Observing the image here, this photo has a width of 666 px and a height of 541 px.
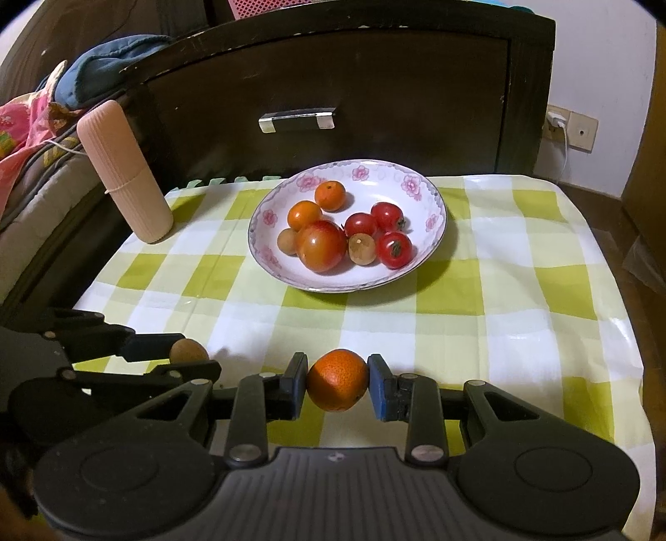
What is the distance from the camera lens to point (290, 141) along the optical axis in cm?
35.5

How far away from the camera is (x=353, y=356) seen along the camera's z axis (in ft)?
0.455

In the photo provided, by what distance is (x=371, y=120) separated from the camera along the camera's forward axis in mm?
309

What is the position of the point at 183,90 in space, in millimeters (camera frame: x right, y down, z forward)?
(-203, -267, 314)

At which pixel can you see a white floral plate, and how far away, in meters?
(416, 179), 0.298 meters

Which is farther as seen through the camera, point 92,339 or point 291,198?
point 291,198

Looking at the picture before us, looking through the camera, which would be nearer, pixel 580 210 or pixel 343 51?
pixel 343 51

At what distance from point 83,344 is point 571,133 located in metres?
0.923

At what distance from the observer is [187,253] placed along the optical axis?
0.332 meters

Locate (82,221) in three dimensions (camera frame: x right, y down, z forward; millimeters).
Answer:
(-367, -100, 330)

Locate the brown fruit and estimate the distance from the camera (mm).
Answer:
[188, 352], 191 mm

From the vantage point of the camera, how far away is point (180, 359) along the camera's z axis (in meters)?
0.186

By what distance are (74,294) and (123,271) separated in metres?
0.096

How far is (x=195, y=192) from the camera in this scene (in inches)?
16.19

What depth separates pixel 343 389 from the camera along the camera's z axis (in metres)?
0.129

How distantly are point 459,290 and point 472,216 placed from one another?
0.093 m

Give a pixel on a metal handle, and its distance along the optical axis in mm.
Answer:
[296,119], 311 mm

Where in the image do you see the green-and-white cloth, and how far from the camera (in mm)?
(520, 271), 243 mm

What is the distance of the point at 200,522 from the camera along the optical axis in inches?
1.39

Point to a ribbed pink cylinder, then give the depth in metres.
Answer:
(125, 171), 0.271 metres

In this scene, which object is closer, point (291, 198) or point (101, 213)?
point (291, 198)

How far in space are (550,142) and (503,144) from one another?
49.1 centimetres
